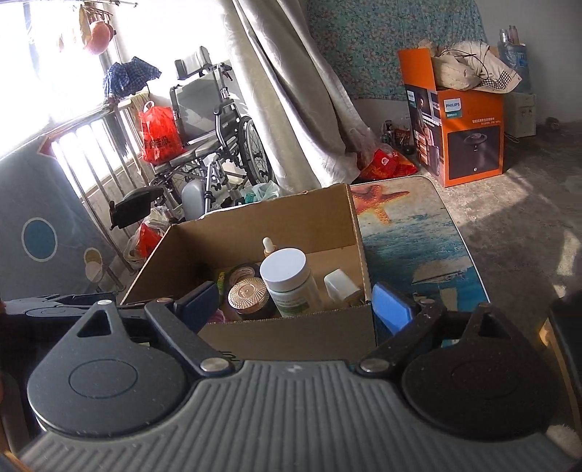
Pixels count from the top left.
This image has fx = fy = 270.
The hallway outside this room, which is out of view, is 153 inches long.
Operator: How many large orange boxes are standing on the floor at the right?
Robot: There is one large orange box.
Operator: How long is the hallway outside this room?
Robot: The hallway is 153 inches long.
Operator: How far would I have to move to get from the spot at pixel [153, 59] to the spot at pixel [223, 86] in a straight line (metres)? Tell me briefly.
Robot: Close to 0.75 m.
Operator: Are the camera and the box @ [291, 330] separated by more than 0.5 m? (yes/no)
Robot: no
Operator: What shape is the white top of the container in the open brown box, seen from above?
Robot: Round
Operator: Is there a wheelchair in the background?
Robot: Yes, there is a wheelchair in the background.
